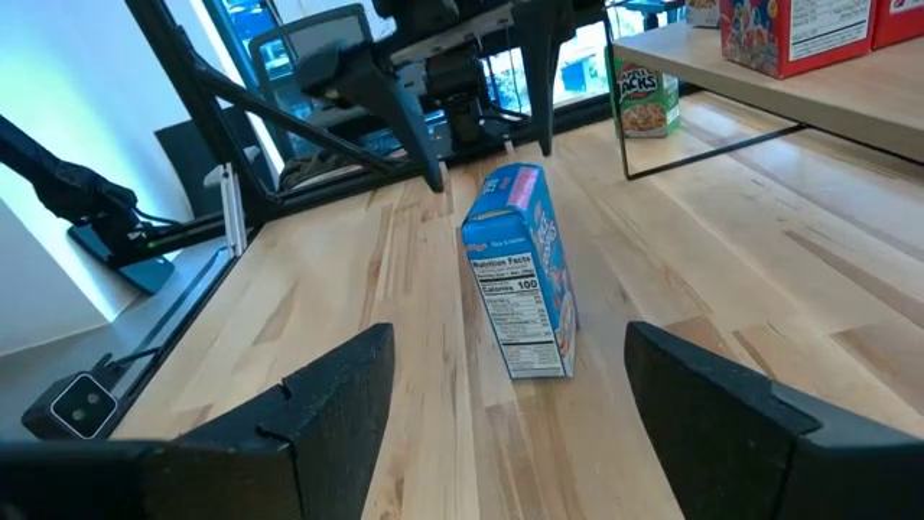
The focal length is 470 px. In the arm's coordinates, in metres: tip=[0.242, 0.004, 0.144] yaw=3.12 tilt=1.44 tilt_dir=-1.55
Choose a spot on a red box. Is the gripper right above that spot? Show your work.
Red box: pixel (787, 36)
Going straight down, the gripper lands: below the image
Error right in the image: about 0.155 m
Error up in the image: about 0.170 m
Image right, in the arm's axes = (cos(yaw), sin(yaw)) = (cos(3.12), sin(3.12)) = (-1.000, 0.022)
Image up, in the arm's axes = (-sin(yaw), cos(yaw)) = (-0.022, -1.000)
Move = error right * image right + error up * image up = 0.155 * (-1.000, 0.022) + 0.170 * (-0.022, -1.000) = (-0.159, -0.167) m
Target = tip + move = (0.242, 0.004) + (-0.159, -0.167) = (0.083, -0.163) m
Length of the move = sqrt((-0.159)^2 + (-0.167)^2) = 0.231 m
Lined up (within 0.02 m)? 0.231 >= 0.02, so no
